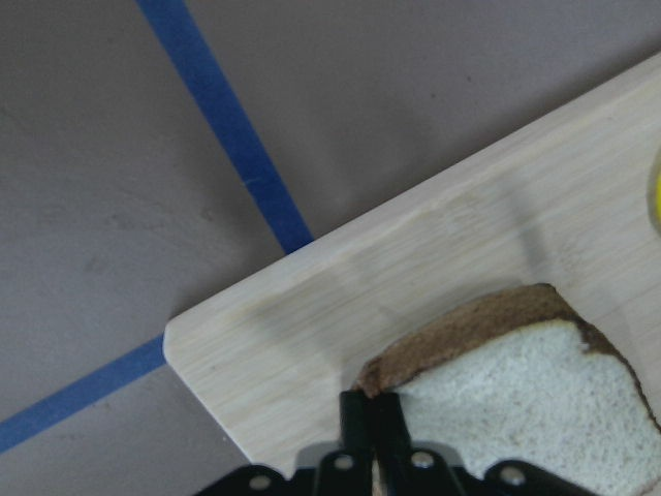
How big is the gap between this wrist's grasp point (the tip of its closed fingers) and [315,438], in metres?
0.02

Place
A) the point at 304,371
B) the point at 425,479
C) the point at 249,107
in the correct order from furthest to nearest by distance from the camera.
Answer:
the point at 304,371
the point at 249,107
the point at 425,479

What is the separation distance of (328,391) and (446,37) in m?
0.11

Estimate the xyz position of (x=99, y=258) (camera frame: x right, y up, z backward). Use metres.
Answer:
(-0.066, -0.003, -0.136)

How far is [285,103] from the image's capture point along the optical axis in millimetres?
132

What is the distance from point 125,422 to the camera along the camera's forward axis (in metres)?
0.16

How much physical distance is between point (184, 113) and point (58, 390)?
0.311ft

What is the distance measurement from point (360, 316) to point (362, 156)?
4.8 cm

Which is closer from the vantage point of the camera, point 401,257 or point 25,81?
point 25,81

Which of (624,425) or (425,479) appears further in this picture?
(624,425)

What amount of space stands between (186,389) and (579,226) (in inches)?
5.45

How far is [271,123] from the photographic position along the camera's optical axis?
133 mm

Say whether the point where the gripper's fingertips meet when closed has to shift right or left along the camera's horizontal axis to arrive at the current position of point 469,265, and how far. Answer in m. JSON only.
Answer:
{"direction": "right", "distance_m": 0.030}

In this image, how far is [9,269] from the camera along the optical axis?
0.13m

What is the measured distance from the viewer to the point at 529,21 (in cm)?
13.9

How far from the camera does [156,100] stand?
0.12 metres

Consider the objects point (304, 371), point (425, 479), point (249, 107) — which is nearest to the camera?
point (425, 479)

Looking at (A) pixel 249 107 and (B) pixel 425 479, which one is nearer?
(B) pixel 425 479

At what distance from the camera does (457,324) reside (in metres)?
0.15

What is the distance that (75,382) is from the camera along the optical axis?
149mm

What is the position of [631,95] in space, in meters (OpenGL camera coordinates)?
(0.087, 0.045, -0.139)

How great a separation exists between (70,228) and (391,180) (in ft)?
0.30

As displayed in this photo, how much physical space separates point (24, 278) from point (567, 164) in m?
0.16

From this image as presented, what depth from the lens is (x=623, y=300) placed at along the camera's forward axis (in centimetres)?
17.1

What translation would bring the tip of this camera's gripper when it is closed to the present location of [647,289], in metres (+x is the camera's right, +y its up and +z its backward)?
(0.101, 0.043, -0.011)

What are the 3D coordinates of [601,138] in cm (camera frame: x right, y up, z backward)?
(8.0, 3.2, -14.2)
